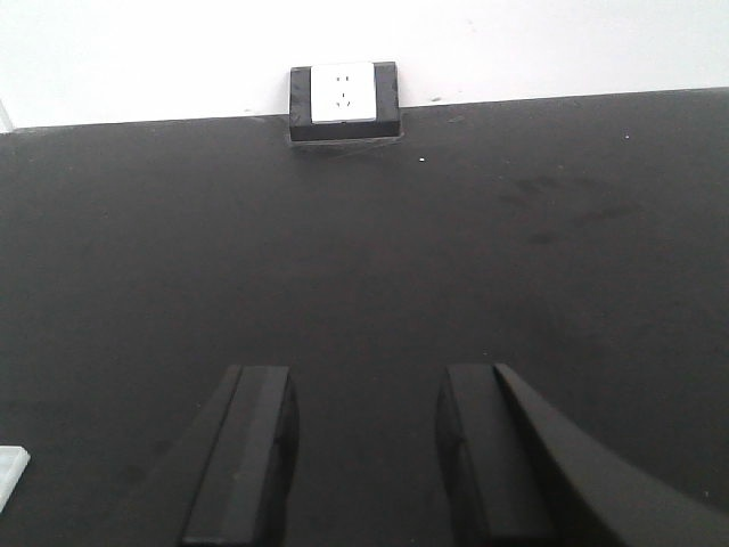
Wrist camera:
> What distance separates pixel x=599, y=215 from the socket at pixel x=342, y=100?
about 13.9 in
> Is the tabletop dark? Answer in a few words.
Yes, it's nearly black.
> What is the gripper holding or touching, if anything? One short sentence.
The gripper isn't holding anything.
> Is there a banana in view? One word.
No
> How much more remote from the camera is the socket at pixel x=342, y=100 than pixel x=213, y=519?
about 26.3 in
